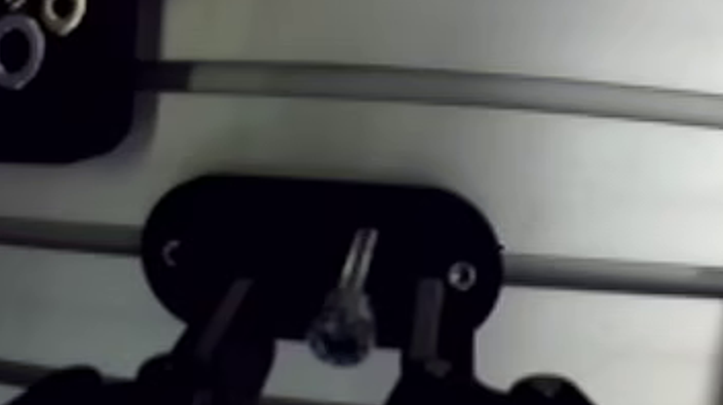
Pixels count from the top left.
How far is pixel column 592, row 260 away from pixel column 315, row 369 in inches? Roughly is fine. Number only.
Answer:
4
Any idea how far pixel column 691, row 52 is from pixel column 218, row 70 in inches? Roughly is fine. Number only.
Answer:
5
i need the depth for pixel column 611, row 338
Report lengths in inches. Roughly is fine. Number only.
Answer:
9
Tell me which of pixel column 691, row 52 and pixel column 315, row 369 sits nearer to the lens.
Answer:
pixel column 691, row 52
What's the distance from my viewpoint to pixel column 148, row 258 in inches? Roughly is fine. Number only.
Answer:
9
